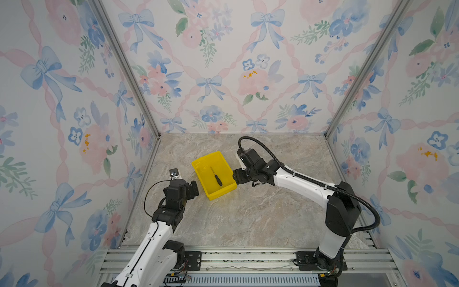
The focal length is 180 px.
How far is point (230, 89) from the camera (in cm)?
101.0
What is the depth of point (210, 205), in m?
0.91
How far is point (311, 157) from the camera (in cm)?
110.6
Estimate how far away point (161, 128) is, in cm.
122.3
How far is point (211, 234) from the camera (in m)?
0.83
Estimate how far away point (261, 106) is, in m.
1.10
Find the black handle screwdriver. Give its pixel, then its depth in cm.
(219, 181), 97.7 cm
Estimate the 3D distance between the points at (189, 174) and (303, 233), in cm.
65.4
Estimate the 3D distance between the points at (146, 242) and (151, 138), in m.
0.85
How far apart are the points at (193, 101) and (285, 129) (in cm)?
63.9
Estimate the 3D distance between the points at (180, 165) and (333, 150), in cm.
100.0
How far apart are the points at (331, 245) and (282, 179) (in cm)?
28.2
